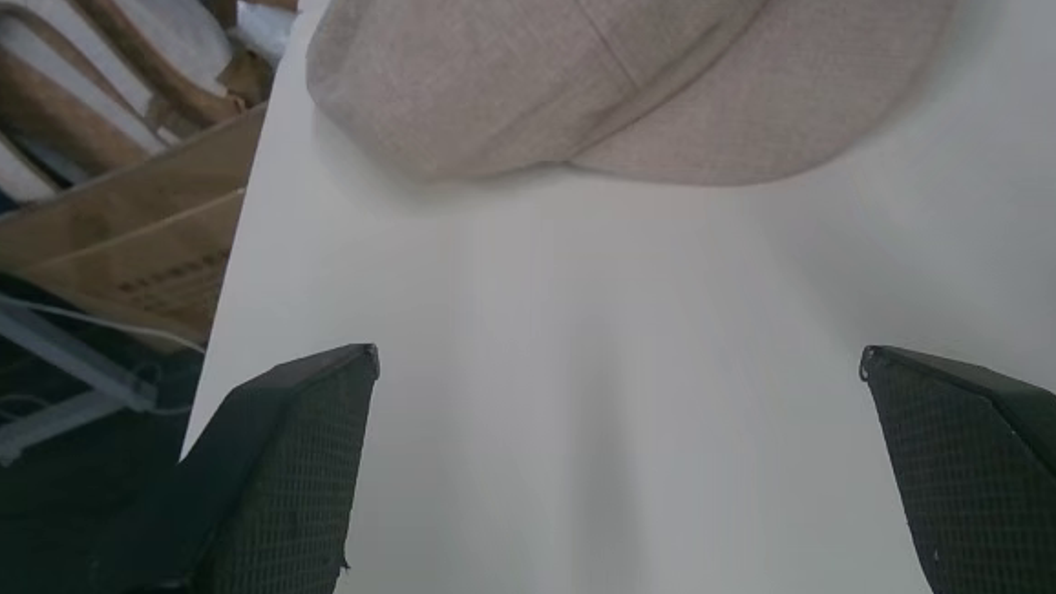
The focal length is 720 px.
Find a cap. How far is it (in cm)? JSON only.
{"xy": [607, 13], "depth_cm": 22.5}
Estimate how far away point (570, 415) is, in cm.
22.7
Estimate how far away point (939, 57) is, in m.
0.253
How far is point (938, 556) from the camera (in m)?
0.085
